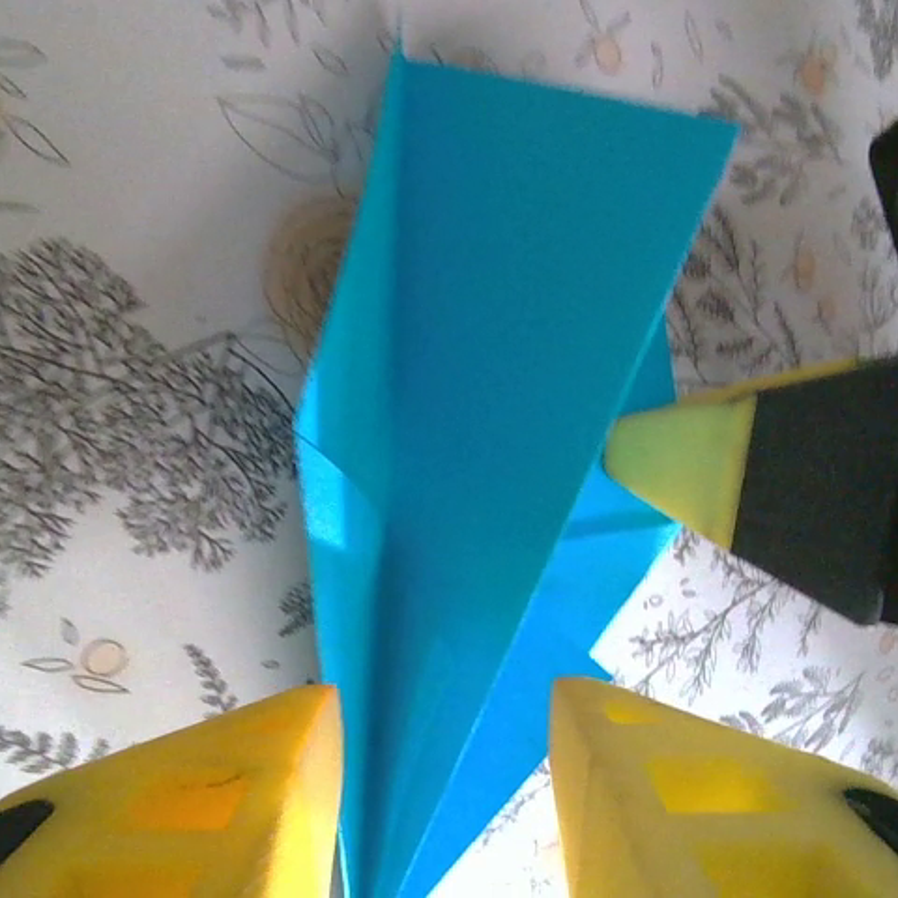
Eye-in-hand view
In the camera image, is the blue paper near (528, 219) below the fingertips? No.
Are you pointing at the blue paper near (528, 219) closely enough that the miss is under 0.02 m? no
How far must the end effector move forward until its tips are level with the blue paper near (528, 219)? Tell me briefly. 0.062 m ahead.
